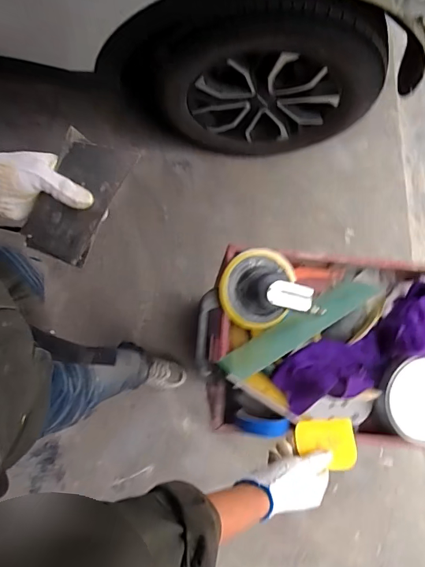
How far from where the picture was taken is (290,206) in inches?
60.58

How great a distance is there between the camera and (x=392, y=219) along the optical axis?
5.502 feet

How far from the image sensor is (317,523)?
1414 millimetres

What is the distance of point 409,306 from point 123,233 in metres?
1.027

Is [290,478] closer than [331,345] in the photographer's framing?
Yes

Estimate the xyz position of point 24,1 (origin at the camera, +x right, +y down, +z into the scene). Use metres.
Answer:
(-0.417, -0.626, 0.902)

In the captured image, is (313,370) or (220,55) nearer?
(313,370)

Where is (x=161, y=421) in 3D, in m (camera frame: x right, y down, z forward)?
(-0.173, 0.466, 1.376)

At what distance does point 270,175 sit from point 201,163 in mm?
262

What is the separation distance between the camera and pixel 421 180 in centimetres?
164.0

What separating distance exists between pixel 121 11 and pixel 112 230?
0.718m

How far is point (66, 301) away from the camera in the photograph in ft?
4.658

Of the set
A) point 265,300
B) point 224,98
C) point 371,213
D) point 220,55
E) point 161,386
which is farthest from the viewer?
point 371,213

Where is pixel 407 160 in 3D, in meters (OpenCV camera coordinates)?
(0.804, -0.508, 1.675)

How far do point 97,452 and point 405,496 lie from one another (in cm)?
107.1

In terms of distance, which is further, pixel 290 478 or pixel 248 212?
pixel 248 212

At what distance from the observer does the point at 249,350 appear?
28.93 inches

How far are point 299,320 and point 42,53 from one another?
35.76 inches

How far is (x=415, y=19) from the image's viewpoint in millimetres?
895

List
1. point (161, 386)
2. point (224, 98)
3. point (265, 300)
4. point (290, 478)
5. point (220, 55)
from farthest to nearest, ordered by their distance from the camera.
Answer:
point (161, 386)
point (224, 98)
point (220, 55)
point (265, 300)
point (290, 478)

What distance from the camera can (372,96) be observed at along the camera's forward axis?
45.91 inches

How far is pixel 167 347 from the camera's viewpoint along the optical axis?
4.688ft

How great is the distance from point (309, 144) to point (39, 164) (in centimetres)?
122.8
